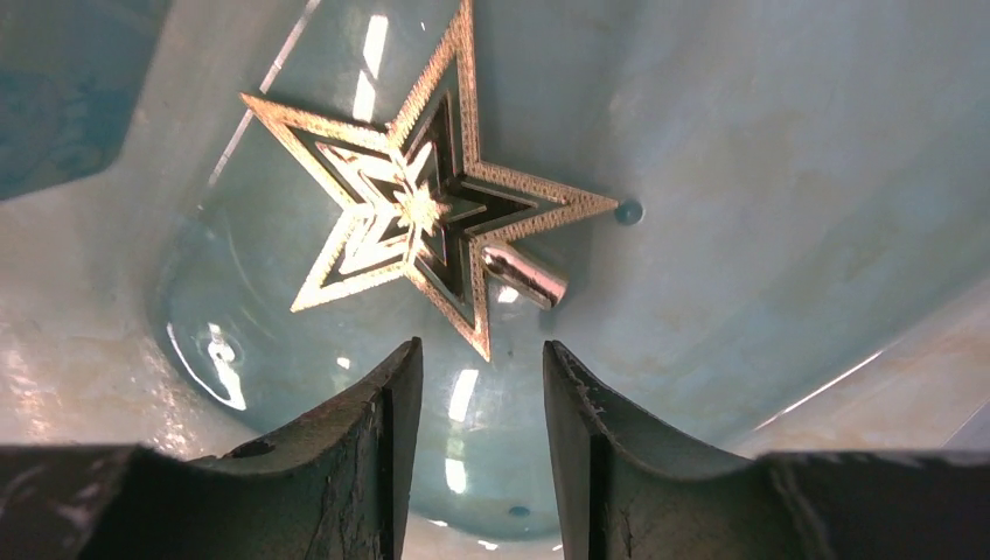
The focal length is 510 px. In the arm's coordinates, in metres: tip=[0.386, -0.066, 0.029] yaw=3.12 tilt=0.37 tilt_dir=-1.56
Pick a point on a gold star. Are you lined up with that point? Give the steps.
Gold star: pixel (431, 203)
Going straight down, the gripper lands at: (482, 331)
Offset right in the image ~ -0.014 m
Offset up in the image ~ 0.043 m
Image right, in the arm's axes = (cos(yaw), sin(yaw)) = (cos(3.12), sin(3.12)) = (-1.000, 0.022)
Image up, in the arm's axes = (-sin(yaw), cos(yaw)) = (-0.022, -1.000)
Move = offset right * image right + offset up * image up = -0.014 * (-1.000, 0.022) + 0.043 * (-0.022, -1.000) = (0.013, -0.043) m
Target = tip + move = (0.386, -0.066) + (0.013, -0.043) = (0.399, -0.109) m
Length of the move = sqrt(0.013**2 + (-0.043)**2) = 0.045 m
Lined up (within 0.02 m)? 0.045 >= 0.02, so no
